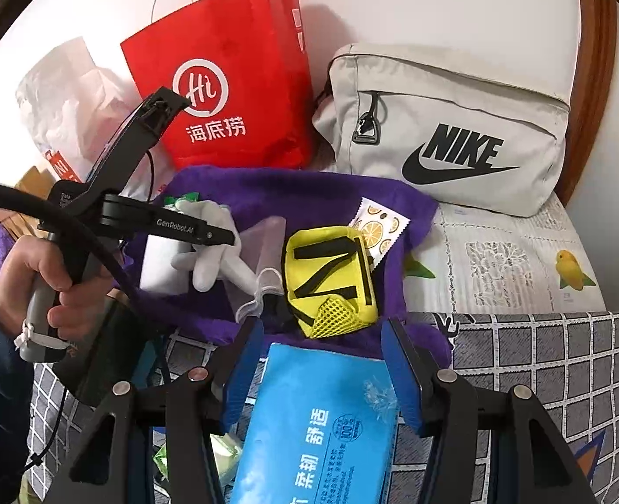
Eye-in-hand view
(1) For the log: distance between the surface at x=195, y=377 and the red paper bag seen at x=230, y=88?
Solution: ~31.6 cm
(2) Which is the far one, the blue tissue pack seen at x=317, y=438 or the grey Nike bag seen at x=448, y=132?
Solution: the grey Nike bag
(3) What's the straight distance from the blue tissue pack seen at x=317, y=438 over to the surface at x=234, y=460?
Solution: ~8.0 cm
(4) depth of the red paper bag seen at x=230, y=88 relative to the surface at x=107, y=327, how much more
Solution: ~8.0 cm
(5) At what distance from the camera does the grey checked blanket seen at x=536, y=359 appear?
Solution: ~16.0 cm
